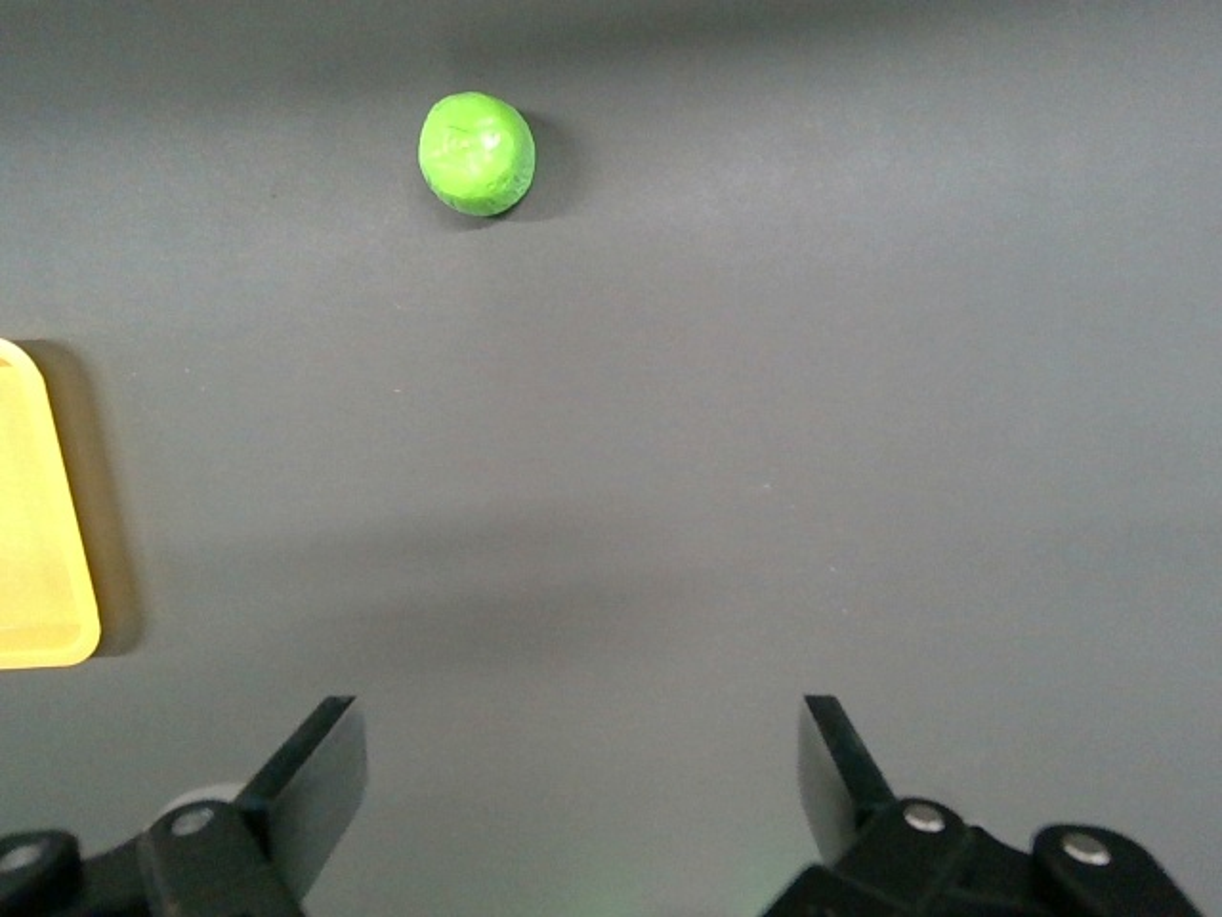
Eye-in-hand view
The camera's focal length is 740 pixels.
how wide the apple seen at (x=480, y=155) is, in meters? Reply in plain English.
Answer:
The apple seen at (x=480, y=155) measures 0.078 meters across.
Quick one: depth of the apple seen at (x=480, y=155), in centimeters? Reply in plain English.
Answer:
The apple seen at (x=480, y=155) has a depth from the camera of 45.4 centimeters.
